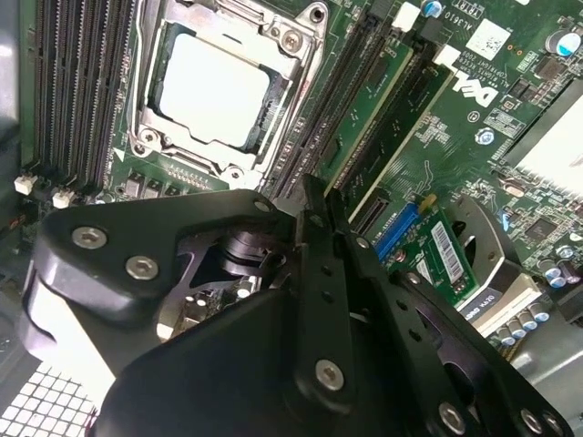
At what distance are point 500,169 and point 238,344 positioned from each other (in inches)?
6.37

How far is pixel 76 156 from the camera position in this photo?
192 mm

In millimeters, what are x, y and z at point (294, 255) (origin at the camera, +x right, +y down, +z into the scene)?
(1, 12, 107)

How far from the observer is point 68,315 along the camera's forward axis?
0.226ft

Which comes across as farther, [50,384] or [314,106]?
[50,384]

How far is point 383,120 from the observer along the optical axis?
0.164 m

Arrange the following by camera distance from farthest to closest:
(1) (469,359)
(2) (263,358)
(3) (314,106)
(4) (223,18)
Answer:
(3) (314,106) → (4) (223,18) → (1) (469,359) → (2) (263,358)

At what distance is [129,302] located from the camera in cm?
6.7

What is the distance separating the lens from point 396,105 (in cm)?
15.8

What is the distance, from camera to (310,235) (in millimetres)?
119

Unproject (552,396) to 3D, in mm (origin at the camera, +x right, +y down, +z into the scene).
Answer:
(153, 105, 208)

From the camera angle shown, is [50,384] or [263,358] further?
[50,384]

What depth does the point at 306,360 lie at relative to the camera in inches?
2.59

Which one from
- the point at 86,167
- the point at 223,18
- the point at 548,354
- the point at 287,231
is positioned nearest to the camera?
the point at 287,231

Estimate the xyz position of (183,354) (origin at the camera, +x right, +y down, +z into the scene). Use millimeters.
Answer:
(-19, 25, 64)

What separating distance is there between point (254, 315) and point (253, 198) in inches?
1.92

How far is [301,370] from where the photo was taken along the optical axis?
0.209ft

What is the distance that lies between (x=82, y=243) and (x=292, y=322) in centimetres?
4.6

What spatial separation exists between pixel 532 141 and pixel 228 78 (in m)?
0.137

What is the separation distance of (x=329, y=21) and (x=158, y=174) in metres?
0.116

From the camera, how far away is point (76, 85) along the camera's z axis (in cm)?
17.2

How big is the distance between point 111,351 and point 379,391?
2.11 inches

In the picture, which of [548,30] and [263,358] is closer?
[263,358]
